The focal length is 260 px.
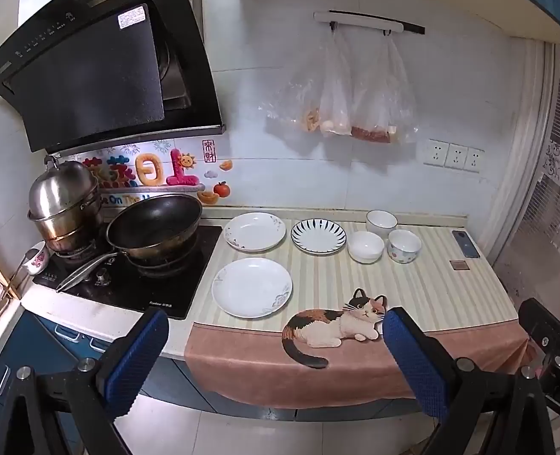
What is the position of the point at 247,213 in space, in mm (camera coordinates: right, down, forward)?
(-121, -52, 967)

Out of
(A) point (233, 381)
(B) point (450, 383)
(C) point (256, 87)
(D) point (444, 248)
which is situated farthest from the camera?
(D) point (444, 248)

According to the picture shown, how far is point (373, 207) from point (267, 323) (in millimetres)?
585

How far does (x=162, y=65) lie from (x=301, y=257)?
2.304ft

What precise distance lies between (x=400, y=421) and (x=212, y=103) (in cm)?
154.5

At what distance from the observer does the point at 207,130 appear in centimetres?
70.9

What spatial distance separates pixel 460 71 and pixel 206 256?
3.436 ft

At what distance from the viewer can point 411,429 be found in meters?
0.88

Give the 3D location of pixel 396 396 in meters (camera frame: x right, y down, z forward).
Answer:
(0.339, 0.482, 0.582)

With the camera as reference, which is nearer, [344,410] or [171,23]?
[171,23]

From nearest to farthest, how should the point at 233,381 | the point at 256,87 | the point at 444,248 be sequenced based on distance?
the point at 233,381 → the point at 256,87 → the point at 444,248

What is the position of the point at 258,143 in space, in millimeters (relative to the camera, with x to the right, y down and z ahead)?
(-71, -274, 827)

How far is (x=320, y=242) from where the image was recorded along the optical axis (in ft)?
2.81

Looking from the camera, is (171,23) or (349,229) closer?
(171,23)

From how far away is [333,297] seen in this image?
677 millimetres

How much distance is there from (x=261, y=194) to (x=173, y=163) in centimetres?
34.9

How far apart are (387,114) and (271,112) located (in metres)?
0.33

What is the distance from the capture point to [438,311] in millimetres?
609

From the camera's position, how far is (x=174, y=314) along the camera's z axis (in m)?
0.62

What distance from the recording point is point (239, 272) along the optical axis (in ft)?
2.47

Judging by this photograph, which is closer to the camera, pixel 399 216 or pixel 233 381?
pixel 233 381

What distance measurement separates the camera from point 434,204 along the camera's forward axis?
2.938 ft

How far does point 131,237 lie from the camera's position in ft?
2.41
